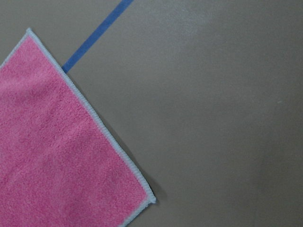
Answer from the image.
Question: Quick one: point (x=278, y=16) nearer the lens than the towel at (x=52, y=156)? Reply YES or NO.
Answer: YES

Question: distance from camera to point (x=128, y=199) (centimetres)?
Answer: 20.0 centimetres

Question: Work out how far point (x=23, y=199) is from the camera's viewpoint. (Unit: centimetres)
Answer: 24.4 centimetres

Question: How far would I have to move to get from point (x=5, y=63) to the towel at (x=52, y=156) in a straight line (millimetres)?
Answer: 139 millimetres

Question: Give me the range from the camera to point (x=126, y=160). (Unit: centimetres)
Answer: 20.4 centimetres

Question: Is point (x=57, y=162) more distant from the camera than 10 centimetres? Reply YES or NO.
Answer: YES

